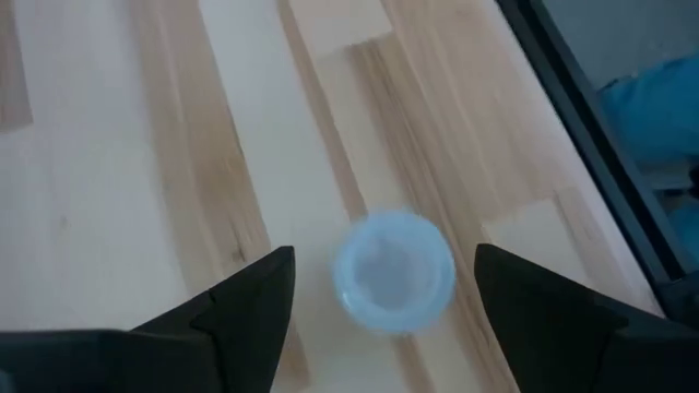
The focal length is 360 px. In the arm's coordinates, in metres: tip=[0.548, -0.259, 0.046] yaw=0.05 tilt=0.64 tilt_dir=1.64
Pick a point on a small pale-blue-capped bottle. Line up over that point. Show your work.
Small pale-blue-capped bottle: at (394, 272)
Going straight down, the gripper lands at: (380, 272)
Error right in the picture ~ 0.006 m
Error up in the picture ~ 0.000 m
Picture right, in the arm's axes = (cos(yaw), sin(yaw)) = (cos(0.05), sin(0.05)) = (0.999, 0.050)
Picture up, in the arm's axes = (-sin(yaw), cos(yaw)) = (-0.050, 0.999)
Move = error right * picture right + error up * picture up = 0.006 * (0.999, 0.050) + 0.000 * (-0.050, 0.999) = (0.006, 0.000) m
Target = tip + move = (0.548, -0.259) + (0.006, 0.000) = (0.554, -0.259) m
Length of the move = sqrt(0.006**2 + 0.000**2) = 0.006 m
Lined up already (within 0.02 m)? 0.006 < 0.02, so yes
